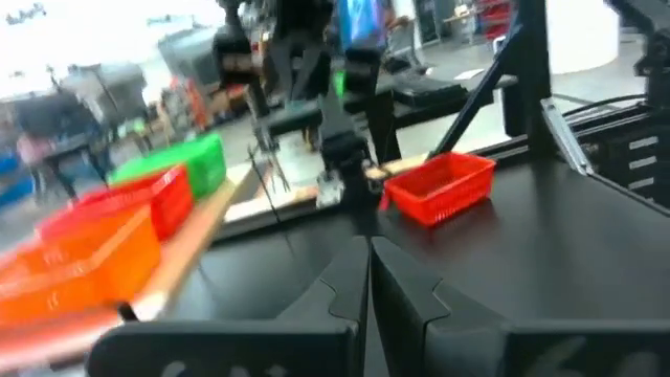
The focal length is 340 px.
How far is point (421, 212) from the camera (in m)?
0.52
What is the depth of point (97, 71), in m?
3.98
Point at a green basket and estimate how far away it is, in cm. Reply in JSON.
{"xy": [199, 152], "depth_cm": 50.6}
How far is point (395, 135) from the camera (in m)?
1.04
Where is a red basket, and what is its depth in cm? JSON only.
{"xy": [438, 200], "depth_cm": 51.4}
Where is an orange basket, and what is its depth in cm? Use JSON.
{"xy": [70, 273], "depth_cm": 27.4}
